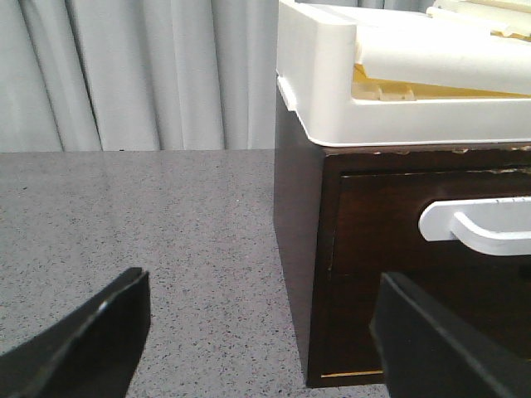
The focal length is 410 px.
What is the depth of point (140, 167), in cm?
70.5
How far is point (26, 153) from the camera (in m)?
0.753
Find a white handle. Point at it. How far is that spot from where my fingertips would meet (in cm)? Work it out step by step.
Where the fingertips would meet: at (264, 298), depth ≈ 11.6 cm
White handle: at (493, 227), depth ≈ 26.6 cm
Forward = object depth - fingertip depth = 26.6 - 11.6 = 15.0 cm
Right of the fingertips ≈ 14.7 cm
Down from the fingertips ≈ -0.4 cm
Total distance = √(forward² + right² + down²) = √(15.0² + 14.7² + (-0.4)²) = 21.0 cm
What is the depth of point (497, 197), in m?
0.268
